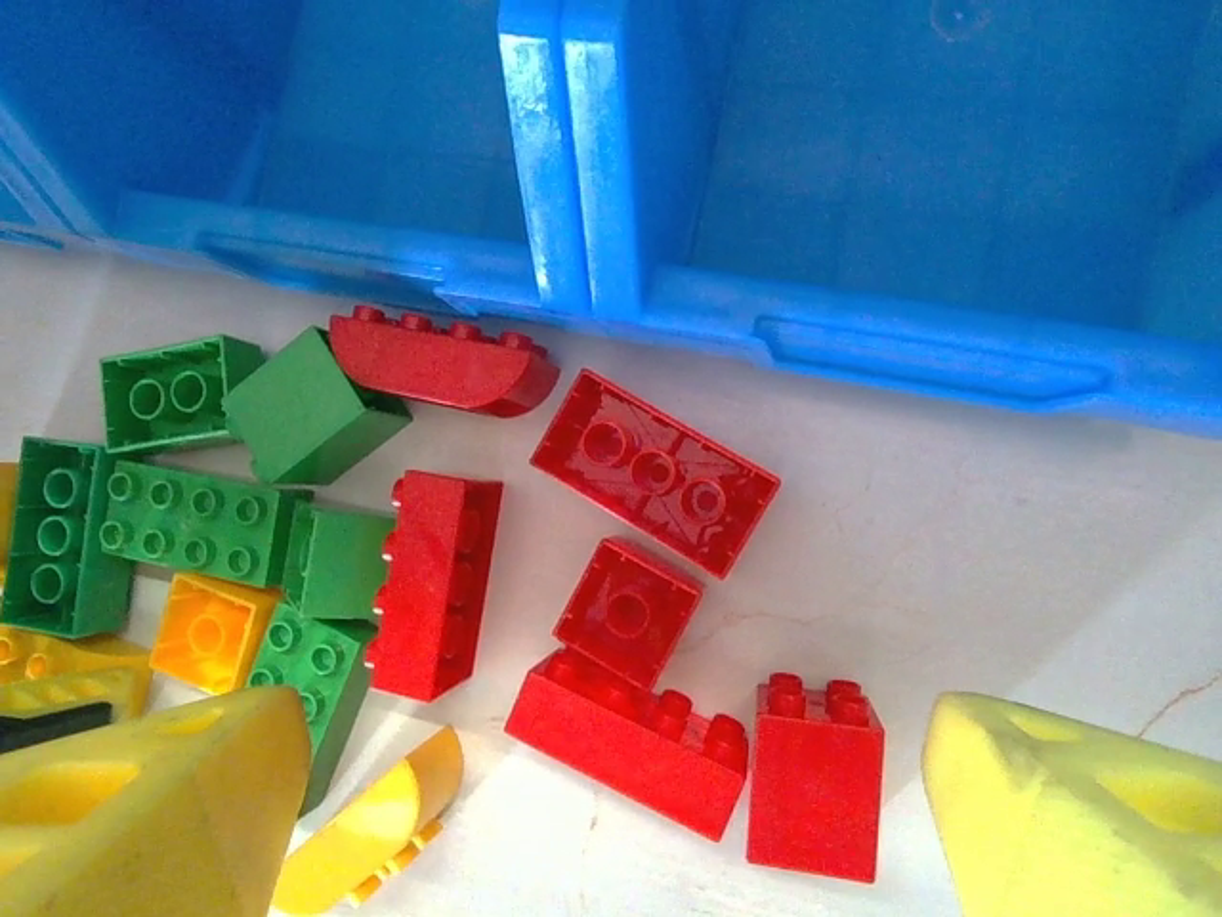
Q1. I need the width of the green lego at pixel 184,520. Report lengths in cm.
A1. Close to 3.0 centimetres.

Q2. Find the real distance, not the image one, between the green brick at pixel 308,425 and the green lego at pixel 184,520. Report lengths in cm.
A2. Straight line: 5.9 centimetres.

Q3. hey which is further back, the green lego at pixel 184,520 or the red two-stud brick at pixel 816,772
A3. The green lego, I'd say.

